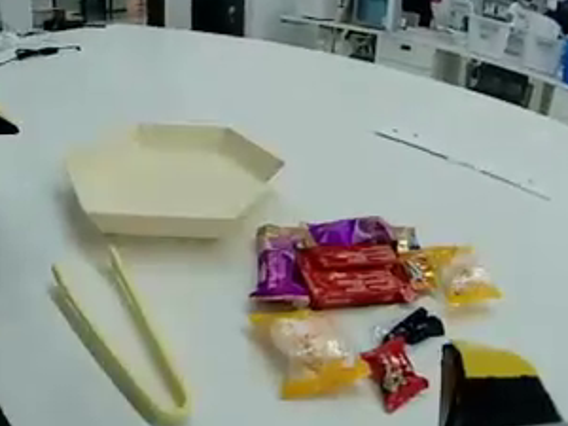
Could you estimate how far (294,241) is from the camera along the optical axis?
1.058 ft

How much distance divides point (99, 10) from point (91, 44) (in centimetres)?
481.4

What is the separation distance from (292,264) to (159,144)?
0.244 metres

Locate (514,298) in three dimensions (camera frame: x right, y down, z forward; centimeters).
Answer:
(20.1, 7.6, 29.9)

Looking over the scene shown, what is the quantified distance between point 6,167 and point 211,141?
0.250 meters

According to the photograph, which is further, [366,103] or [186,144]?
[366,103]

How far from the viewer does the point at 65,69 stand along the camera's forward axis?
81.7cm

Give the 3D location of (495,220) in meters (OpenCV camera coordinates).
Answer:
(0.240, 0.014, 0.407)

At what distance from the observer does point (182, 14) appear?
309.4 cm

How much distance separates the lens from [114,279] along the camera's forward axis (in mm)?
270

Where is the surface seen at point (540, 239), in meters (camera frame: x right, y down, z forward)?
(0.292, 0.036, 0.382)

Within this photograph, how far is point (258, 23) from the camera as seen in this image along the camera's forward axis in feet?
9.398

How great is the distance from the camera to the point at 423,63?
2251mm

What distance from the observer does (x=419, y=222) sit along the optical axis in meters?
0.389

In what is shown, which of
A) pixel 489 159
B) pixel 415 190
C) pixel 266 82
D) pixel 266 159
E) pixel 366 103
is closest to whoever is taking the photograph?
pixel 266 159

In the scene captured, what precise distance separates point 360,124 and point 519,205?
0.290 m

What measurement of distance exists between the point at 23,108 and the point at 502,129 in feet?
3.007

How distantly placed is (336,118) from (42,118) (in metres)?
0.474

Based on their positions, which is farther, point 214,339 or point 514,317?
point 514,317

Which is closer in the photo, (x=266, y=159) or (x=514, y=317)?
(x=514, y=317)

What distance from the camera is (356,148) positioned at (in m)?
0.539

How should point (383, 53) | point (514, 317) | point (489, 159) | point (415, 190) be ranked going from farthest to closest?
point (383, 53) → point (489, 159) → point (415, 190) → point (514, 317)

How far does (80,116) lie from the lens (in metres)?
0.541
